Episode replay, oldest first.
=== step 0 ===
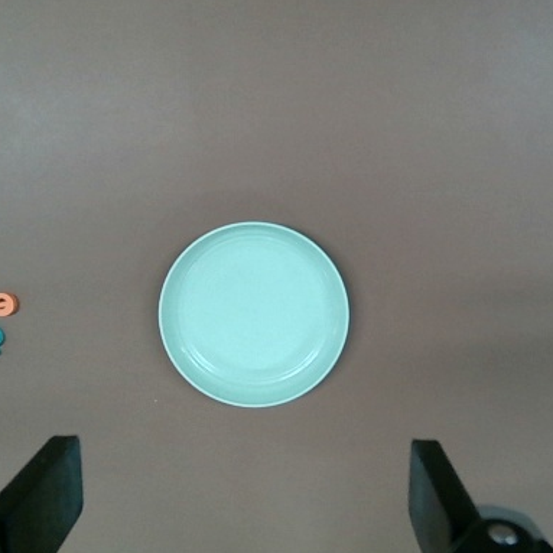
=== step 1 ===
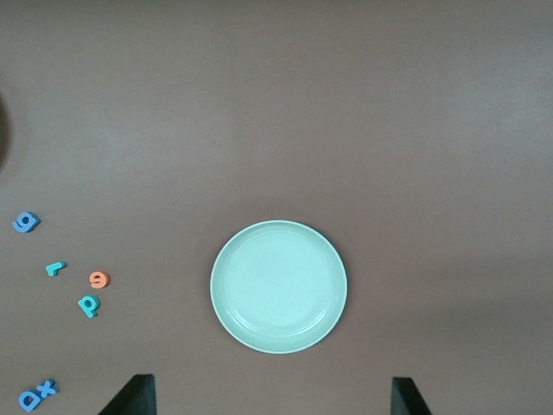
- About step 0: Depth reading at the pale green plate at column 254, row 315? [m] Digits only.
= 0.601
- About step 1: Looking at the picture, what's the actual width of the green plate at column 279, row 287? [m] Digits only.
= 0.200
